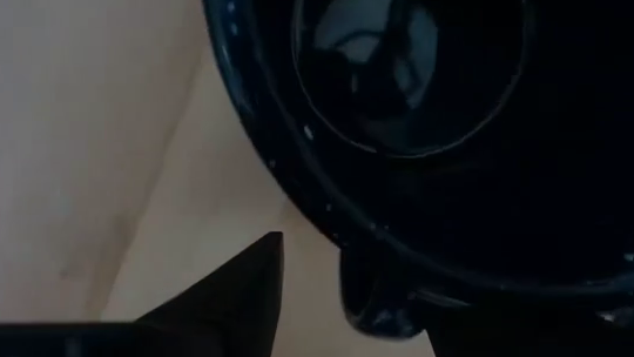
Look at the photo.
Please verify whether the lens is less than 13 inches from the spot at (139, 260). yes
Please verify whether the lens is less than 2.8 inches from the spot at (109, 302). no
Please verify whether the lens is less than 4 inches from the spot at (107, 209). no
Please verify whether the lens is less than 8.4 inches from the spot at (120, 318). yes
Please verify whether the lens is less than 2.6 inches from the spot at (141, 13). no
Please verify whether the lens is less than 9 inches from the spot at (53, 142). yes
